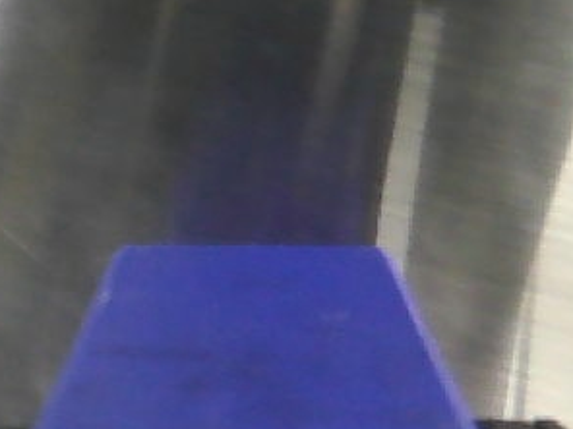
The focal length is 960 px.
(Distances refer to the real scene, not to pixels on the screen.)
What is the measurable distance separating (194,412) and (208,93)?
0.346 ft

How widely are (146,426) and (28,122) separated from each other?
11.2 cm

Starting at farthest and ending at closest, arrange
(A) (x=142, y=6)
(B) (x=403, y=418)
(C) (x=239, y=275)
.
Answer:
(A) (x=142, y=6)
(C) (x=239, y=275)
(B) (x=403, y=418)

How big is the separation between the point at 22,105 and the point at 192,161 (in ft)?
0.111

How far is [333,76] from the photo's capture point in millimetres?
184

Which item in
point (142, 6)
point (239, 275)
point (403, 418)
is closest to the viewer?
point (403, 418)

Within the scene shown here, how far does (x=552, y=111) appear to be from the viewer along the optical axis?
0.186 metres

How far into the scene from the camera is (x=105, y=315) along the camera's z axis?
0.366ft

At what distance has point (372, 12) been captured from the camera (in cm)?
18.2

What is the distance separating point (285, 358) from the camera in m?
0.101

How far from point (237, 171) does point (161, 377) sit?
9.4 centimetres

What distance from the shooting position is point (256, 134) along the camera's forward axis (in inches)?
7.29

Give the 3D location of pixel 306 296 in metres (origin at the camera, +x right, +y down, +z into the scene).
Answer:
(0.003, 0.010, 0.120)

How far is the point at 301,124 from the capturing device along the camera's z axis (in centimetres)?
18.5

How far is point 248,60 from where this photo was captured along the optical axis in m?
0.183

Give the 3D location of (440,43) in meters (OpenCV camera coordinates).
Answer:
(0.029, -0.032, 0.183)

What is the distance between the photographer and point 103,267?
18.9cm

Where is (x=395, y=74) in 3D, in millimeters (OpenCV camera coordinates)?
(21, -27, 184)

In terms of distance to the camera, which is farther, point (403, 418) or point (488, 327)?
point (488, 327)

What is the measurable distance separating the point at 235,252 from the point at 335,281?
0.018 meters

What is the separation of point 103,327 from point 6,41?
9.1 centimetres

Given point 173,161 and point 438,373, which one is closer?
point 438,373

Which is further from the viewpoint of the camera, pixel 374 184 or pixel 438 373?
pixel 374 184
